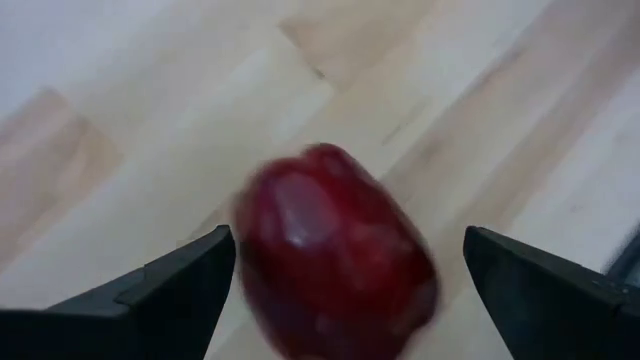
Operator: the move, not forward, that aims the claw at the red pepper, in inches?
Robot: 0.2 inches left / 0.3 inches down
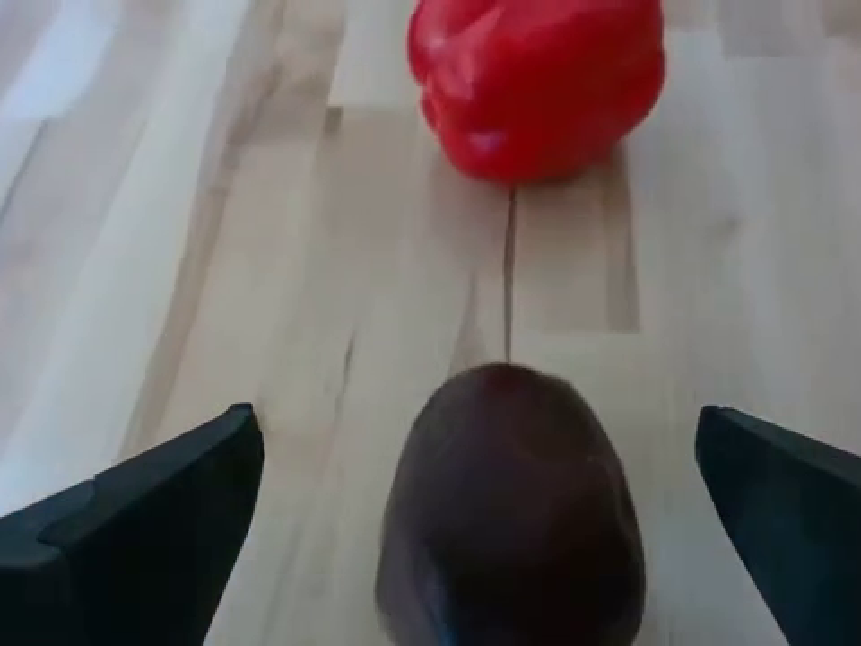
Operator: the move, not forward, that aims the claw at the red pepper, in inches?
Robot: 0.9 inches right / 2.7 inches up
